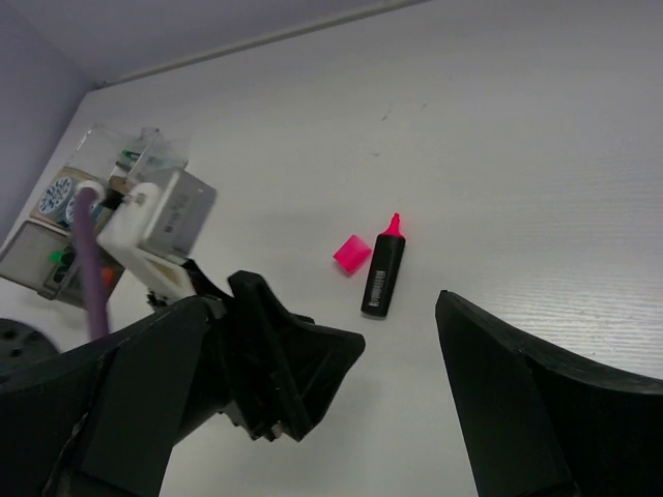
What distance separates pixel (393,252) from the camera, in millimetres?
365 millimeters
Can you measure pixel (2,241) to pixel (503,173), in millimetres?
787 millimeters
Along the viewing direction, how far away is pixel (35,435), in millimetres?
66 millimeters
